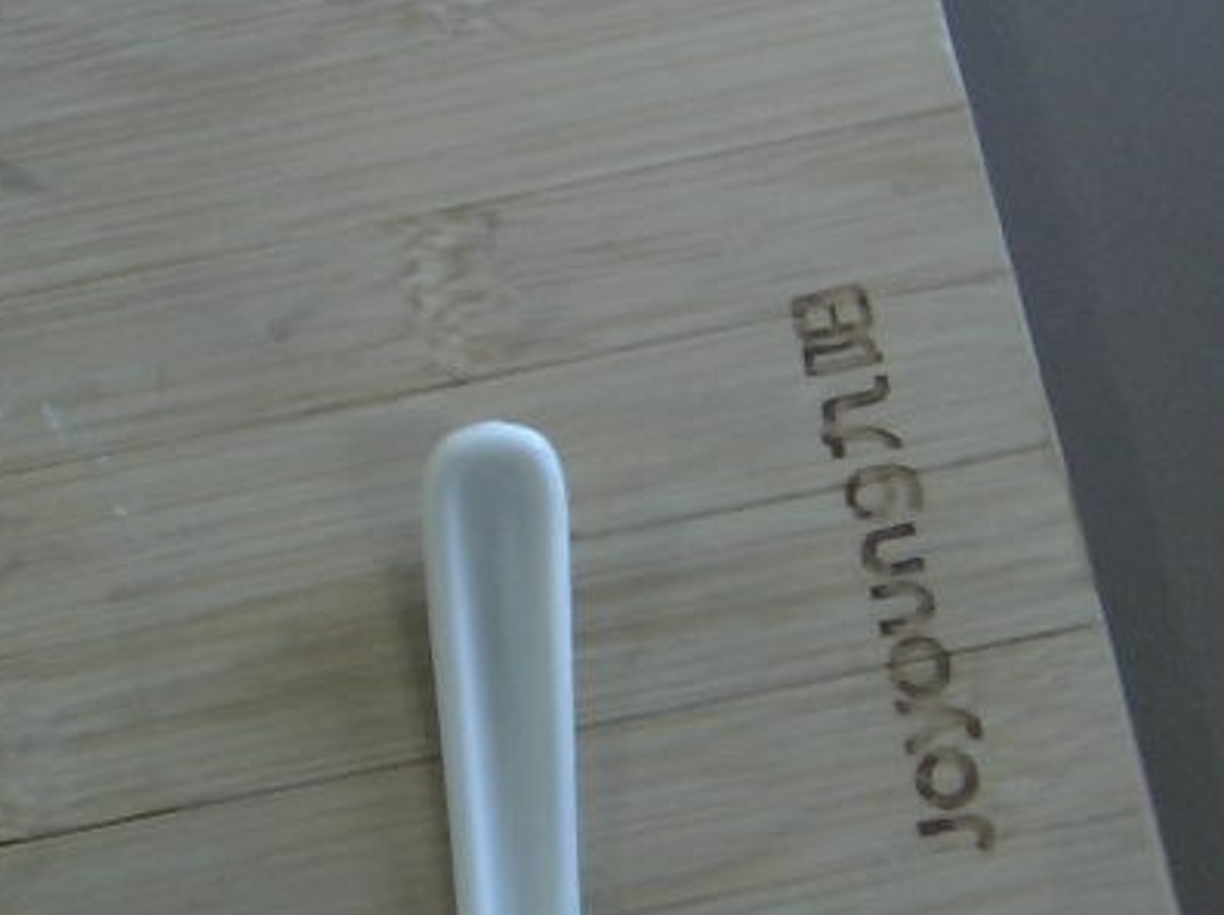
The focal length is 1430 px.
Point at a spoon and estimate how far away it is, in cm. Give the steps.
Location: (494, 503)
Edges: (444, 768), (570, 761)
Span in pixels = sqrt((570 - 444)^2 + (768 - 761)^2) = 126 px
True span ≈ 1.6 cm
Depth = focal length * true span / span in pixels = 1430 * 1.6 / 126 = 18.2 cm
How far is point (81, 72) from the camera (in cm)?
19.8
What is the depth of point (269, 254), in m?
0.194
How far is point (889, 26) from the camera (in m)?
0.196
